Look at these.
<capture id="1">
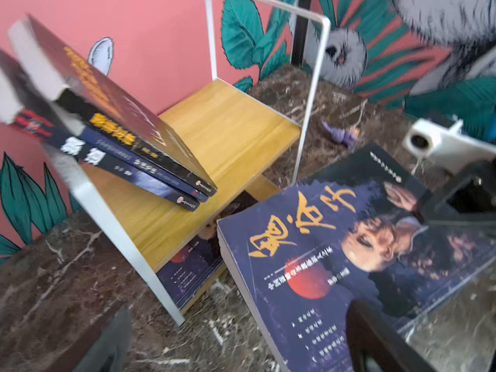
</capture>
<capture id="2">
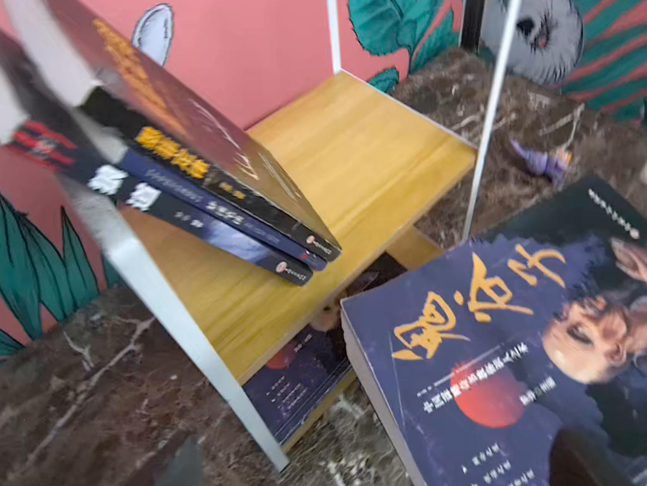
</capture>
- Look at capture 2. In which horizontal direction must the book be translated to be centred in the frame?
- Left.
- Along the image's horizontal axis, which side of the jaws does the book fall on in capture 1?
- Right.
